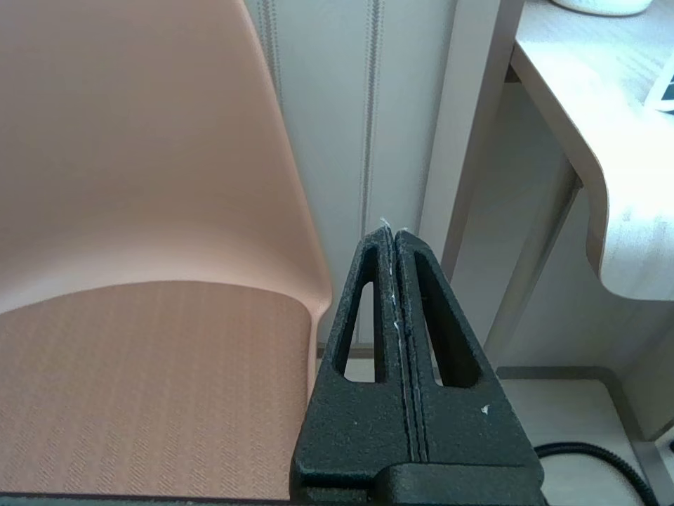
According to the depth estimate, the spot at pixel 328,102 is 57.9 centimeters from the camera.
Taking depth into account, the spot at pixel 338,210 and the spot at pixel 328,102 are 18.2 centimeters apart.
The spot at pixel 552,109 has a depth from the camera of 28.4 centimeters.
